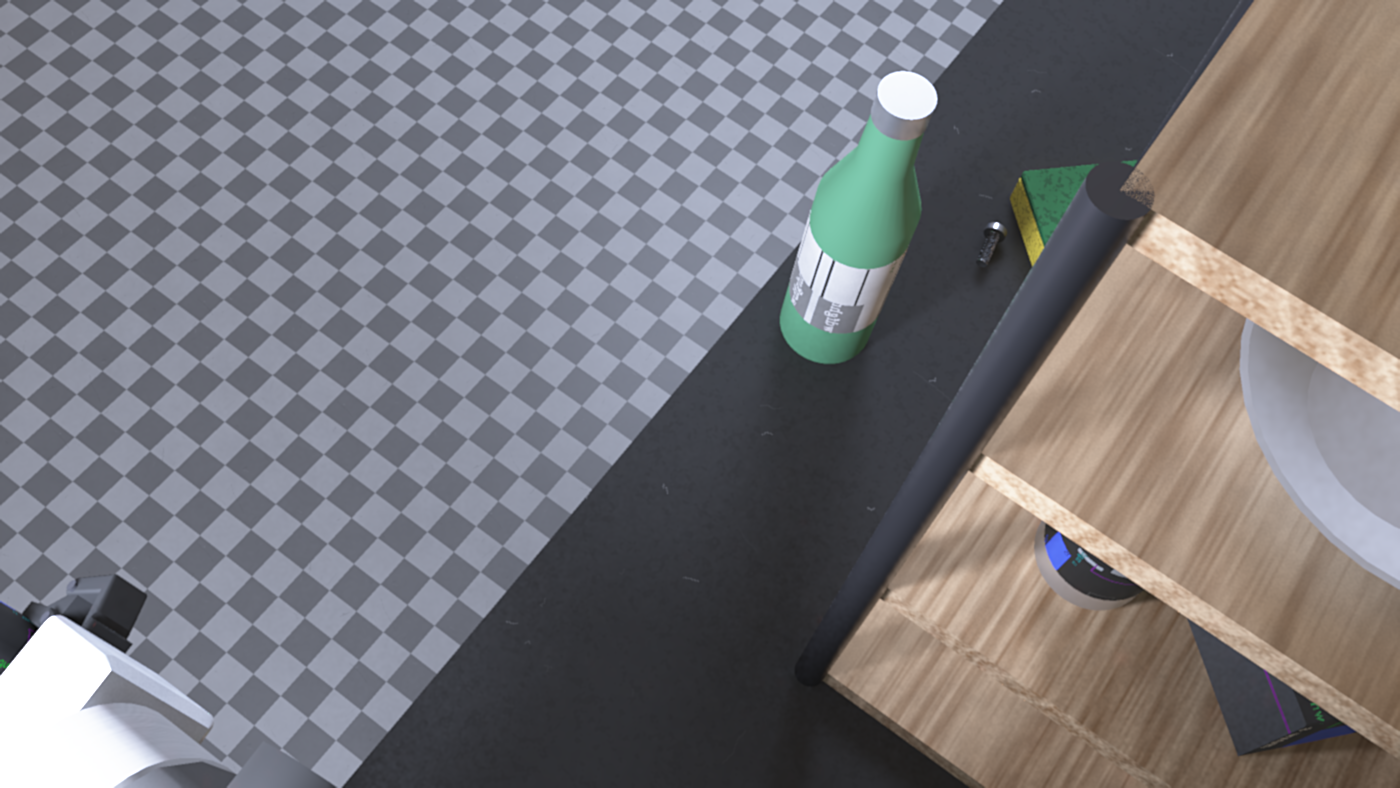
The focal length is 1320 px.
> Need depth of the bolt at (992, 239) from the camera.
It's roughly 89.6cm from the lens.
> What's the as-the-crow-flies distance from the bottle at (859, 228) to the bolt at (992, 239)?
That's roughly 20.6cm.
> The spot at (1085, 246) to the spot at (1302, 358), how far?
Close to 19.4cm.
